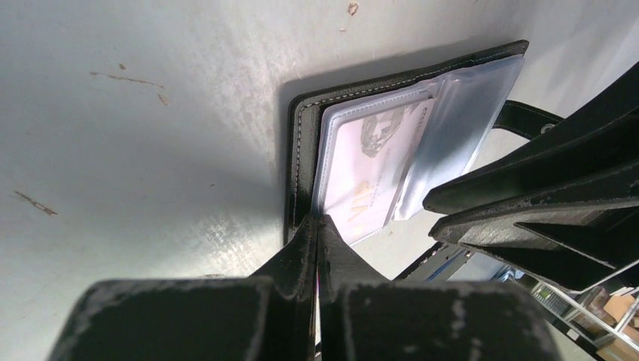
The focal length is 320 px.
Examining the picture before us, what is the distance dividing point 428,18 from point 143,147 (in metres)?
0.12

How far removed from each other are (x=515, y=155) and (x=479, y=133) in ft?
0.15

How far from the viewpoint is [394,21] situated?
11.9 centimetres

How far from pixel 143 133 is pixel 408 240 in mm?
221

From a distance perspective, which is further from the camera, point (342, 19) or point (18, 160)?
point (342, 19)

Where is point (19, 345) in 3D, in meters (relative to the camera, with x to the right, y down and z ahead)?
(-0.093, 0.051, 0.099)

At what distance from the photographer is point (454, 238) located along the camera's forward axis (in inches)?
6.12

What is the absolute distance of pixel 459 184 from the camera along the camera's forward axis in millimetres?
165

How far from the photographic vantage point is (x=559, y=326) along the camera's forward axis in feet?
12.06

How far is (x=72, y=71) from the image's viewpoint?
0.07m

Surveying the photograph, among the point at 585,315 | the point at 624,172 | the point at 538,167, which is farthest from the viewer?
the point at 585,315

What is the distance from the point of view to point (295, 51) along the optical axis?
0.10 metres

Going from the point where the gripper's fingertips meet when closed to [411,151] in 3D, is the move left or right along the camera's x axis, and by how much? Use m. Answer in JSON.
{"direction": "right", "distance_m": 0.047}

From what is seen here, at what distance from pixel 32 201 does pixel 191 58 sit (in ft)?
0.17

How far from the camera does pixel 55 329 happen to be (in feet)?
0.34

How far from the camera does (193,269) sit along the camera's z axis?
0.419 feet

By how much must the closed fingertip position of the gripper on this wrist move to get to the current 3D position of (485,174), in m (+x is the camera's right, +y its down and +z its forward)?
(0.083, -0.021, 0.010)

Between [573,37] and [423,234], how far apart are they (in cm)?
18.5

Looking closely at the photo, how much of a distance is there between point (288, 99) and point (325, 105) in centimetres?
1.4

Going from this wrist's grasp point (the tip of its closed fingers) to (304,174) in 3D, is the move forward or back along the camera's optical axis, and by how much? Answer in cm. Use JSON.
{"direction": "back", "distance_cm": 2.1}

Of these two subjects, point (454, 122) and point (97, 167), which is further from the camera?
point (454, 122)

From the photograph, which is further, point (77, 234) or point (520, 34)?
point (520, 34)

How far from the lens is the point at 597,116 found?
0.15 meters

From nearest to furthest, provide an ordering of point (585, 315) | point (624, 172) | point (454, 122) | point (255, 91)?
1. point (255, 91)
2. point (624, 172)
3. point (454, 122)
4. point (585, 315)

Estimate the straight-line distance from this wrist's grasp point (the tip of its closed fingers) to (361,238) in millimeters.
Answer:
46

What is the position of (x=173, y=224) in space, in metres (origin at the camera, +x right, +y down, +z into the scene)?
(-0.050, 0.015, 0.109)

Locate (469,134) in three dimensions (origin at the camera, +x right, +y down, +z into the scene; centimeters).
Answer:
(8.9, -2.9, 19.3)
